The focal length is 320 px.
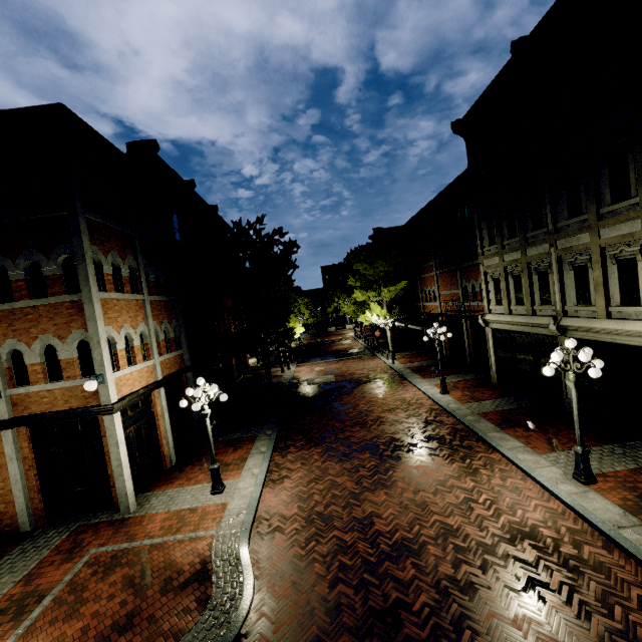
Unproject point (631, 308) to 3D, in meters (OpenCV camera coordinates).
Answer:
(9.01, -0.36, 9.31)

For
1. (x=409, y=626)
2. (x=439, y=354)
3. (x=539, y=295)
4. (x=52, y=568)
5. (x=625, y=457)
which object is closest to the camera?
(x=409, y=626)

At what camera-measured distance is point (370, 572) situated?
659cm

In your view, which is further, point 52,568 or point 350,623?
point 52,568

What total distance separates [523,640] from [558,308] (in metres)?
10.5

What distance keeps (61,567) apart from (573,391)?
13.4 m

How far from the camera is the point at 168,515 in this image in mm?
9367

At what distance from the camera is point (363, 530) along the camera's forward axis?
7.81m

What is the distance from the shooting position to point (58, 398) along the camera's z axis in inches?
377

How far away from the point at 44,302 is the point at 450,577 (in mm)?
12329

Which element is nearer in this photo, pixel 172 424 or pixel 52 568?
pixel 52 568

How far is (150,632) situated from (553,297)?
49.9ft

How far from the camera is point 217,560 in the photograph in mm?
7352

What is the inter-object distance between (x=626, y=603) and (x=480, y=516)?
2710 mm

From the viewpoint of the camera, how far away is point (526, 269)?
13.4 m

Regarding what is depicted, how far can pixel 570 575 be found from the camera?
5.91 m

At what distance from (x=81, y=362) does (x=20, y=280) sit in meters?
2.91

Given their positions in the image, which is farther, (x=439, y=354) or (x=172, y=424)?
(x=439, y=354)

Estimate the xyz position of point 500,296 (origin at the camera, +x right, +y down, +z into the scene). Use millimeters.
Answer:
(8842, -1214, 15852)

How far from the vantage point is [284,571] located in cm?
692

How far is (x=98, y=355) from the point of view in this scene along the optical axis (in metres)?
9.40

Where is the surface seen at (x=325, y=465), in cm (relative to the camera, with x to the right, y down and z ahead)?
(16, 504, 1116)

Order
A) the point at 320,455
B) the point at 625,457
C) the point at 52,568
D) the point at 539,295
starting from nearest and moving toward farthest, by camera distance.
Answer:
the point at 52,568 → the point at 625,457 → the point at 320,455 → the point at 539,295
